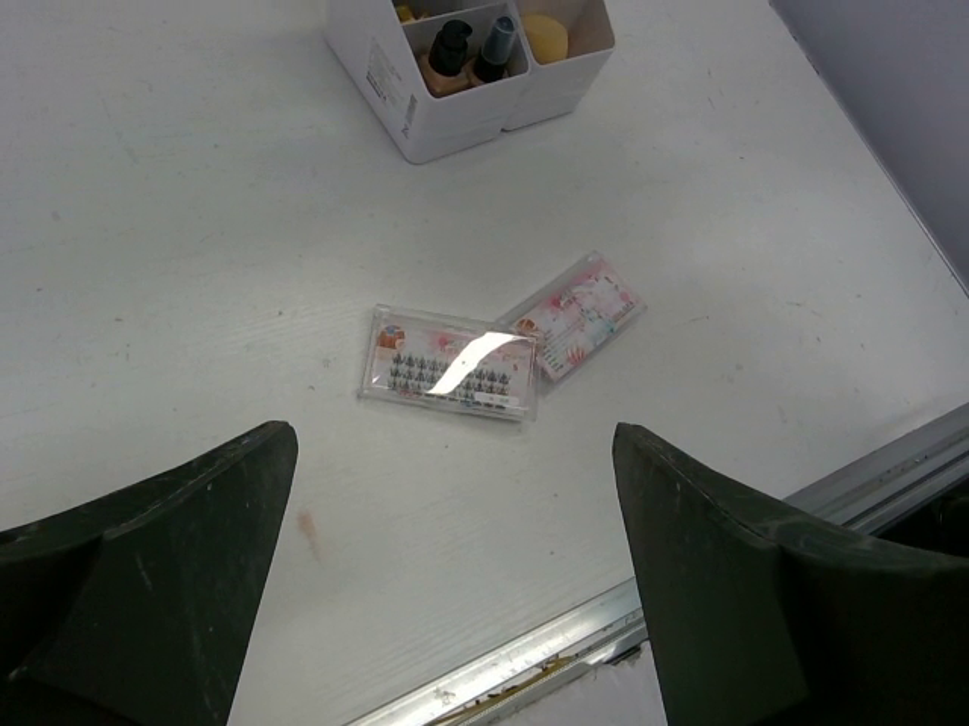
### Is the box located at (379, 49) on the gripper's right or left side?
The box located at (379, 49)? left.

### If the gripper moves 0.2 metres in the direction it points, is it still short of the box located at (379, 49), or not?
Yes

